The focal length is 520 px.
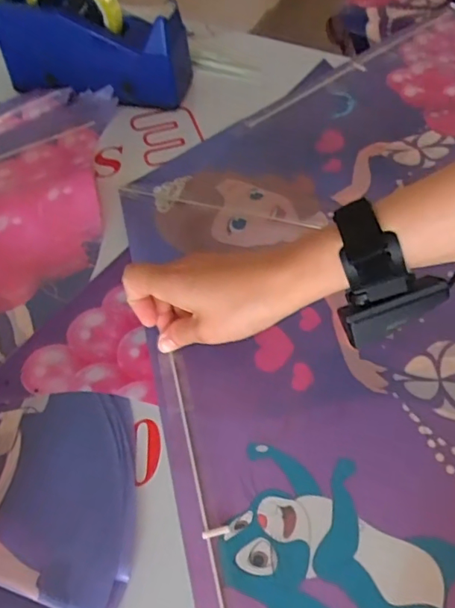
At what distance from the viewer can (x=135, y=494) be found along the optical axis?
1.134 ft

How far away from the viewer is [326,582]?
0.311m

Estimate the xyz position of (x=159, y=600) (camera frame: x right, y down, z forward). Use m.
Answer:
(-0.040, 0.175, 0.308)

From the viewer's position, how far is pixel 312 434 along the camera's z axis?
366 millimetres

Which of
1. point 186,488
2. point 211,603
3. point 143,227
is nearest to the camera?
point 211,603

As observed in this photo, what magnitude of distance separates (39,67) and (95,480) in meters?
0.489

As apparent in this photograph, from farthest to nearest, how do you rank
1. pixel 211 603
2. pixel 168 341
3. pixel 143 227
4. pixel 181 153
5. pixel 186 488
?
pixel 181 153, pixel 143 227, pixel 168 341, pixel 186 488, pixel 211 603

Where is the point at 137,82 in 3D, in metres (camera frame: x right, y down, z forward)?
(-0.102, -0.252, 0.590)

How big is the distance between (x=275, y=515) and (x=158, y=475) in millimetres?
82

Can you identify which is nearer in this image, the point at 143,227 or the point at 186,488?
the point at 186,488

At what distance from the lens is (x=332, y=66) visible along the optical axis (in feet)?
2.106

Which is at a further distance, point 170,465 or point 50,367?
point 50,367

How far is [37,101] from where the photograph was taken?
582 millimetres

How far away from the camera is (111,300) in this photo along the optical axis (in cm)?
43.9

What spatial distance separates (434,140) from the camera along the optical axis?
54.4 centimetres

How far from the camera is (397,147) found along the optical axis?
54.2 cm

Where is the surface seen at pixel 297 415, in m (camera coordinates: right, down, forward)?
(0.051, 0.080, 0.374)

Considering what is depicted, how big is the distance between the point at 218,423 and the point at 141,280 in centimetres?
11.4

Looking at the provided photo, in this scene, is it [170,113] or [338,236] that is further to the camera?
[170,113]

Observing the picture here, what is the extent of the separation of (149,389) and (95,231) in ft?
0.561

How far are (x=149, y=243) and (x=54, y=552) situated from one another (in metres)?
0.258

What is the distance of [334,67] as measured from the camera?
2.095ft

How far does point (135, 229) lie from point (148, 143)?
13.4 cm
